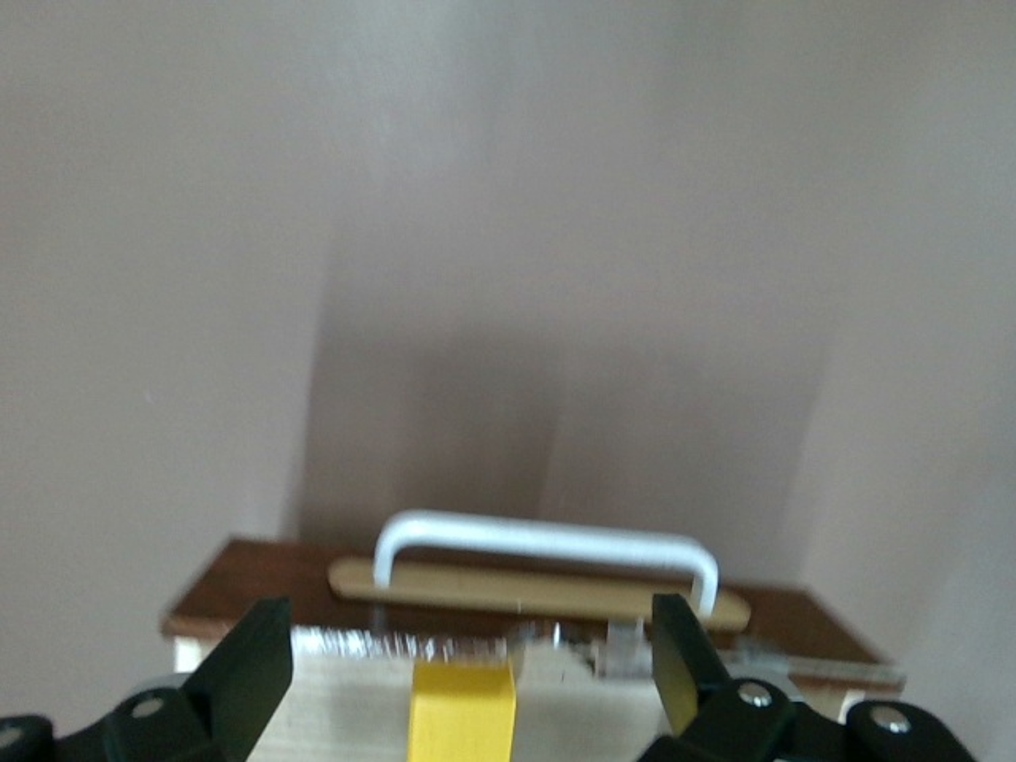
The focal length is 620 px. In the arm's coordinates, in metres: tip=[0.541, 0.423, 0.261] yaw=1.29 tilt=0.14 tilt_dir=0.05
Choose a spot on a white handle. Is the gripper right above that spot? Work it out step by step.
White handle: pixel (654, 551)
Going straight down, the gripper lands at: (473, 377)
Offset right in the picture ≈ 0.085 m
Offset up in the picture ≈ -0.053 m
Picture right, in the arm's axes = (cos(yaw), sin(yaw)) = (cos(1.29), sin(1.29)) = (0.277, 0.961)
Picture up, in the arm's axes = (-sin(yaw), cos(yaw)) = (-0.961, 0.277)
Move = offset right × picture right + offset up × picture up = 0.085 × (0.277, 0.961) + (-0.053) × (-0.961, 0.277) = (0.074, 0.067) m
Goal = tip + move = (0.541, 0.423) + (0.074, 0.067) = (0.615, 0.490) m
Length of the move = √(0.074² + 0.067²) = 0.100 m
Lined up (within 0.02 m)? 0.100 ≥ 0.02, so no
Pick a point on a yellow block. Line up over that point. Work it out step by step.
Yellow block: pixel (464, 702)
Going straight down, the gripper lands at: (473, 377)
Offset right in the picture ≈ -0.006 m
Offset up in the picture ≈ -0.109 m
Picture right, in the arm's axes = (cos(yaw), sin(yaw)) = (cos(1.29), sin(1.29)) = (0.277, 0.961)
Picture up, in the arm's axes = (-sin(yaw), cos(yaw)) = (-0.961, 0.277)
Move = offset right × picture right + offset up × picture up = -0.006 × (0.277, 0.961) + (-0.109) × (-0.961, 0.277) = (0.103, -0.036) m
Goal = tip + move = (0.541, 0.423) + (0.103, -0.036) = (0.644, 0.387) m
Length of the move = √(0.103² + (-0.036)²) = 0.109 m
Lined up before moving (within 0.02 m)? 0.109 ≥ 0.02, so no
